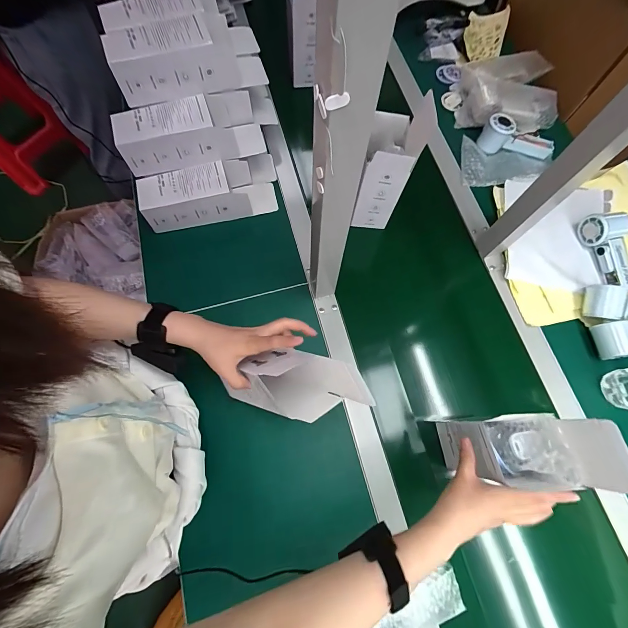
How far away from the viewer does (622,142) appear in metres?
0.369

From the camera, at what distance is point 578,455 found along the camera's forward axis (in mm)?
338

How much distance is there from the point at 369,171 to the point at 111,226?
900mm

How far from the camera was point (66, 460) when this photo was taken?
0.730 feet

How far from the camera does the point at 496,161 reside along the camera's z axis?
2.278 ft

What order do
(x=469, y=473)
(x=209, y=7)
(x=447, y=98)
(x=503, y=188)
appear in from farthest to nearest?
(x=447, y=98) → (x=503, y=188) → (x=209, y=7) → (x=469, y=473)

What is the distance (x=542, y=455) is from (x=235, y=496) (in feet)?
1.442

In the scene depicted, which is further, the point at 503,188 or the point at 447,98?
the point at 447,98

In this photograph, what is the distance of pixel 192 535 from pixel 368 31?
62.0cm

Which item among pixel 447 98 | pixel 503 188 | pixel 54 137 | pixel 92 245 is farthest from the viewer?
pixel 54 137

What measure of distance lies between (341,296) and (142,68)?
2.274 ft

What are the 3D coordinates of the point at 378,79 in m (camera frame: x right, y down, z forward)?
(0.044, -0.159, 0.216)

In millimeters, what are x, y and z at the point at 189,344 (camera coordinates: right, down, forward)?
(-153, 38, 393)

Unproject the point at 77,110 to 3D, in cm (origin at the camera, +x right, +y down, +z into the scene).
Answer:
(-59.1, -50.9, 79.5)

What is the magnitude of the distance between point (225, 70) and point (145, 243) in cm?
33.2

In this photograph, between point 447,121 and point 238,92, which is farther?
point 447,121

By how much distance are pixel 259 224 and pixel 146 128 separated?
241 millimetres

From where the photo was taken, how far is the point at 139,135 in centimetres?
53.0

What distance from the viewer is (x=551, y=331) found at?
58.4 centimetres

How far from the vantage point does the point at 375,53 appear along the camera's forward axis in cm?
20.0

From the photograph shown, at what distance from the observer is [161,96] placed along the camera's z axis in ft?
1.771

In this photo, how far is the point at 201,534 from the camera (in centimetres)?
48.7

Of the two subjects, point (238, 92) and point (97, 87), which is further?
point (97, 87)
